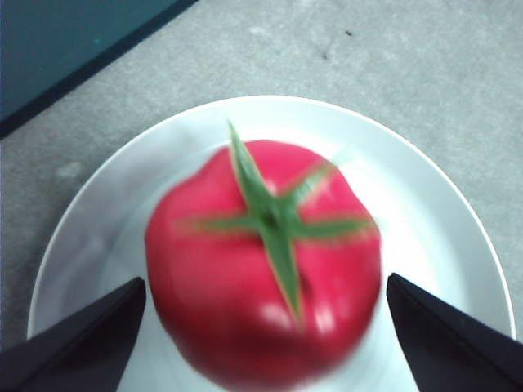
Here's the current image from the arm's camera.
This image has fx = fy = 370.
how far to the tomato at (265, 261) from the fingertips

2.6 cm

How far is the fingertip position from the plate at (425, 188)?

9.8 cm

